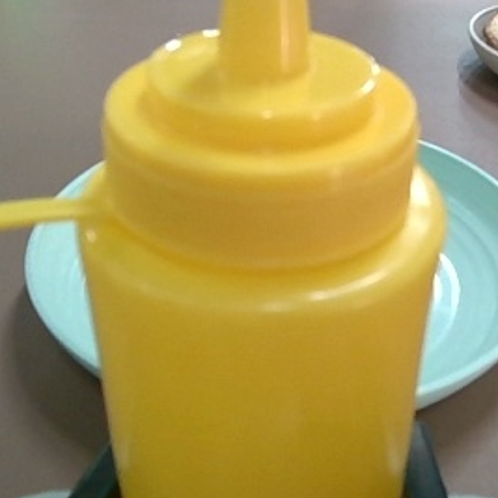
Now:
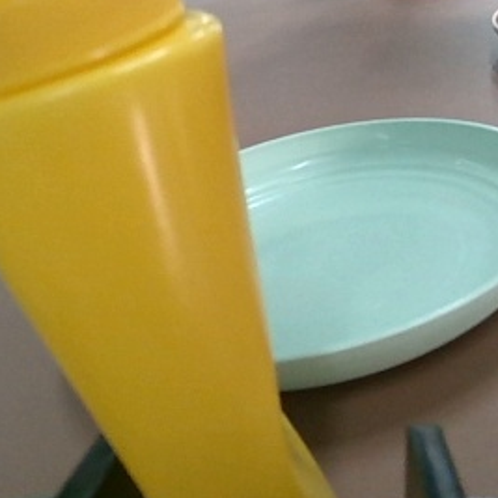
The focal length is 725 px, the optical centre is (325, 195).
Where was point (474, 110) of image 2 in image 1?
[443, 123]
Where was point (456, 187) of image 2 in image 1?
hidden
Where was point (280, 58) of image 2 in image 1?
hidden
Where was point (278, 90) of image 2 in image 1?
hidden
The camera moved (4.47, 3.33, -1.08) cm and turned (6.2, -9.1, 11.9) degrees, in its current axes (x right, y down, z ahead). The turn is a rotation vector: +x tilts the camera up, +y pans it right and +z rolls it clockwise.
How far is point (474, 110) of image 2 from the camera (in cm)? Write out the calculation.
Same point in image 1: (443, 123)
Lens distortion: small
With the camera's turn undone = (443, 123) rotated by (-6.2, 9.1, -11.9) degrees = (553, 164)
Parallax in x = 553 - 474 = 79 px
Pixels from centre = 553 - 325 = 228 px
Depth = (focal length × move right - pixels from centre × move ahead) / parallax = (725 × 4.47 - 228 × (-1.08)) / 79 = (3240.75 - (-246.24)) / 79 = 3486.99 / 79 = 44.1 cm
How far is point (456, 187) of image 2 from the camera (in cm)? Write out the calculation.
Same point in image 1: hidden, so can't triangulate
Estimated depth ≈ 32.5 cm
